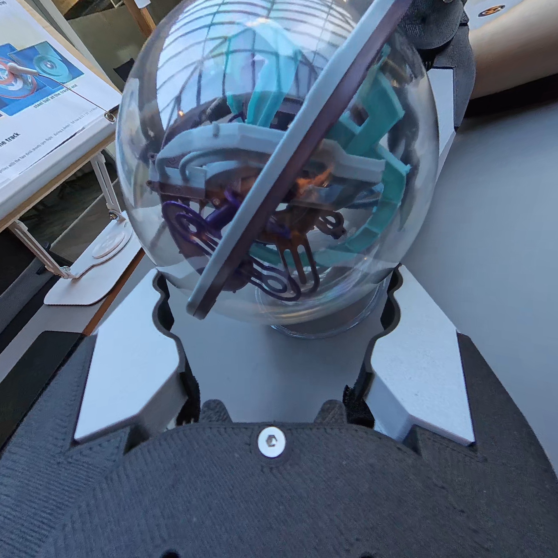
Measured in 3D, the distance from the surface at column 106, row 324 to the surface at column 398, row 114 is 5.0 inches.
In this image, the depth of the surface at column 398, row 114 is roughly 3.1 inches.
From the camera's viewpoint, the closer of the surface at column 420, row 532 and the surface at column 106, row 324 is the surface at column 420, row 532.
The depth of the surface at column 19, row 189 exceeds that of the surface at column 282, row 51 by 6.3 inches.
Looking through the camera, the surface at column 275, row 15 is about 2.9 inches away.
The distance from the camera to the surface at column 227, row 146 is 2.8 inches.
